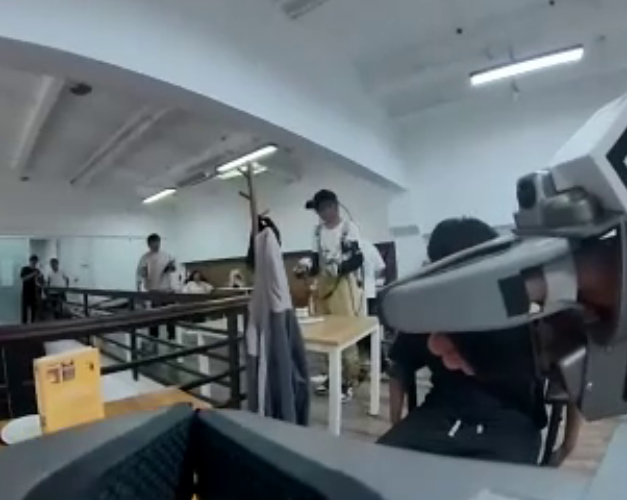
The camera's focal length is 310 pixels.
From the camera's viewpoint, the closer of pixel (x=194, y=21) and pixel (x=19, y=42) is pixel (x=19, y=42).
The camera's distance to pixel (x=442, y=119) is greater than its distance to pixel (x=259, y=121) by 2.51 m.
The depth of pixel (x=313, y=126) is 2.67 m.
The camera's distance to pixel (x=159, y=219) comes out to 5.24 m.
From where the picture was taken, pixel (x=215, y=76) is about 1.72 m away.
Going straight from pixel (x=194, y=21) to pixel (x=313, y=126) covers 1.30 m.
